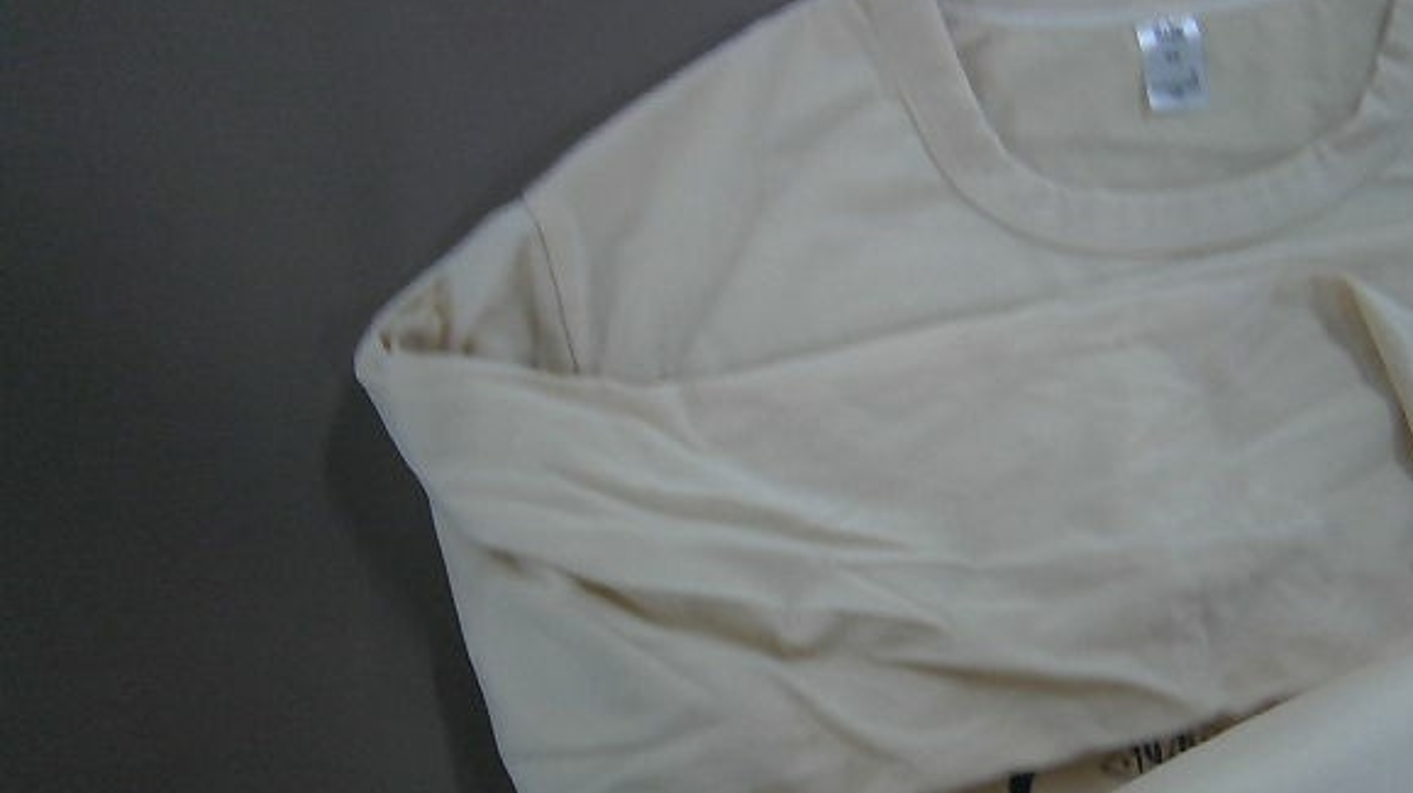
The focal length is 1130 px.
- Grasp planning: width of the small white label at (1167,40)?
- around 0.020 metres
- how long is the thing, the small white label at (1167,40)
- around 0.030 metres
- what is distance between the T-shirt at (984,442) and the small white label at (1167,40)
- around 0.147 metres
